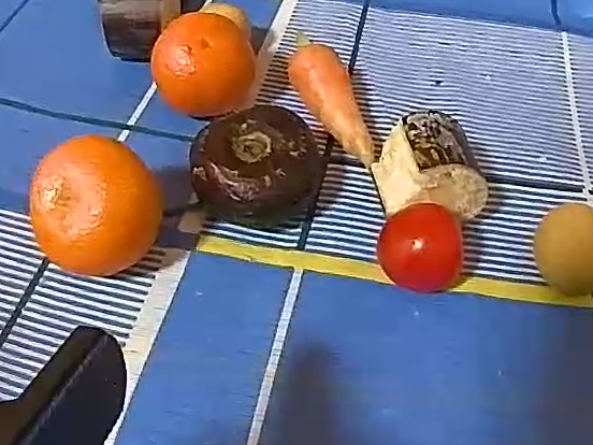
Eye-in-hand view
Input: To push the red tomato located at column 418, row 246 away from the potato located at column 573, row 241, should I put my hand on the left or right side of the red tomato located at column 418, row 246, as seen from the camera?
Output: right
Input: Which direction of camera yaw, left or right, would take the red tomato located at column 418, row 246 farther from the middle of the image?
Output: left
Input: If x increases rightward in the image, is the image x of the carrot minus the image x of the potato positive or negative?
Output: negative
